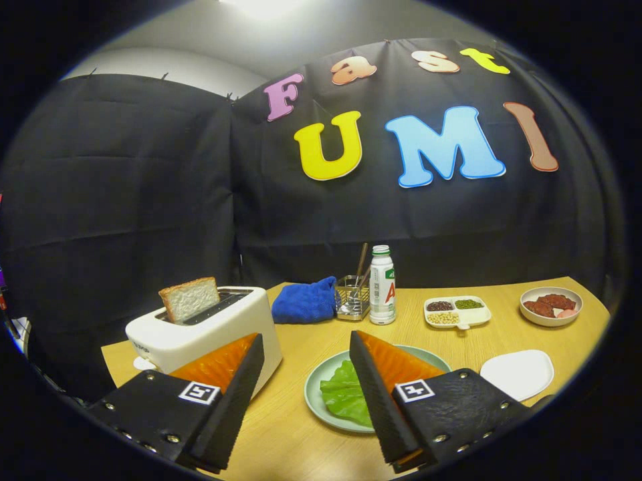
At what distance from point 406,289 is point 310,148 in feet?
2.376

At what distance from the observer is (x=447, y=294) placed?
56.7cm

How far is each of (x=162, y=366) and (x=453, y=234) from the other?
721mm

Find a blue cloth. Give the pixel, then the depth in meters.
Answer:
[305,300], 0.547 meters

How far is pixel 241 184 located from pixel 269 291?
2.141 feet

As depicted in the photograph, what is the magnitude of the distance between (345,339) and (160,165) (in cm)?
107.3

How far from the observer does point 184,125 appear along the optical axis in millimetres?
829

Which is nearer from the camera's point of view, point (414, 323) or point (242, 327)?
point (242, 327)

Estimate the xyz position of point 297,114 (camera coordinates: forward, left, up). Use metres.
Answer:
(0.867, 0.098, 0.683)

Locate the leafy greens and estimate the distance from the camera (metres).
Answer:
(346, 397), 0.203 metres

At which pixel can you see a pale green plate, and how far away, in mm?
[316, 391], 242 mm

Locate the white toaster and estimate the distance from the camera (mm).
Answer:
[209,331], 189 mm

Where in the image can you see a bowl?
(550, 306)

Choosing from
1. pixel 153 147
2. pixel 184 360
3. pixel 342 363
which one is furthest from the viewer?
pixel 153 147

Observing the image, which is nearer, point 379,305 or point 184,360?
point 184,360

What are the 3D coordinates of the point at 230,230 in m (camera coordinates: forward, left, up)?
(1.101, 0.483, 0.067)

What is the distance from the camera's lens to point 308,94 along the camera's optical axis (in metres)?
0.822

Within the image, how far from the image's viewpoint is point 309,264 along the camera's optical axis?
872 mm

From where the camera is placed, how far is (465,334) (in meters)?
0.345

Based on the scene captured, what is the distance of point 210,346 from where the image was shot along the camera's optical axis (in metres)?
0.183

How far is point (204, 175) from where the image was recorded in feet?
3.185

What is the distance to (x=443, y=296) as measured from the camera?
0.555 meters

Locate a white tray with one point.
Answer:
[517,372]
